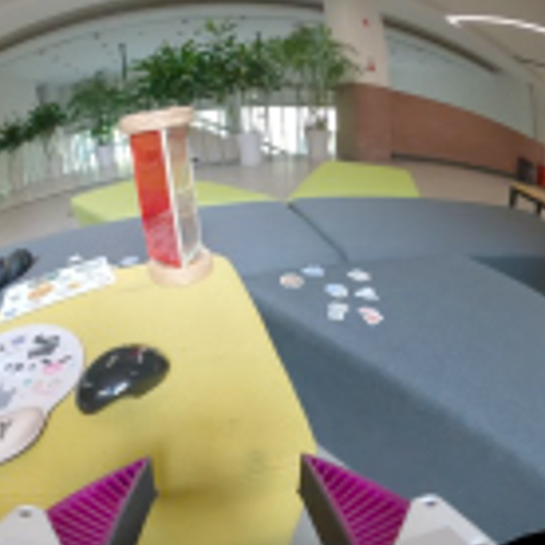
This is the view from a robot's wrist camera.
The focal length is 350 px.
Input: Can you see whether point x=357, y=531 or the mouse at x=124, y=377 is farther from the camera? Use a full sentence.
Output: Between point x=357, y=531 and the mouse at x=124, y=377, the one lying at greater depth is the mouse at x=124, y=377.
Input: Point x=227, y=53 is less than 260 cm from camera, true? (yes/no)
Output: no
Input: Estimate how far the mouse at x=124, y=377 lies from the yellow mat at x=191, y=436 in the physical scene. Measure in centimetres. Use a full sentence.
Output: The yellow mat at x=191, y=436 and the mouse at x=124, y=377 sit about 8.8 cm from each other.
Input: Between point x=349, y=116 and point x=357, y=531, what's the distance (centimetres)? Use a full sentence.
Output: The direct distance between point x=349, y=116 and point x=357, y=531 works out to 527.1 cm.
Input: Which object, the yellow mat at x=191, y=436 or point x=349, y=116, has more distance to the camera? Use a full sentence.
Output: Of the yellow mat at x=191, y=436 and point x=349, y=116, the one with the larger depth is point x=349, y=116.
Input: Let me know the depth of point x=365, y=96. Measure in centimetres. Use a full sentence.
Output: The distance from the camera to point x=365, y=96 comes out to 436.1 cm.
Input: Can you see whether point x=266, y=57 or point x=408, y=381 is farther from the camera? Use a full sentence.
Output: When point x=266, y=57 and point x=408, y=381 are compared by camera distance, the farther is point x=266, y=57.
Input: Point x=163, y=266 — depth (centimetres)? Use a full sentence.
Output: The distance between the lens and point x=163, y=266 is 49.8 cm.
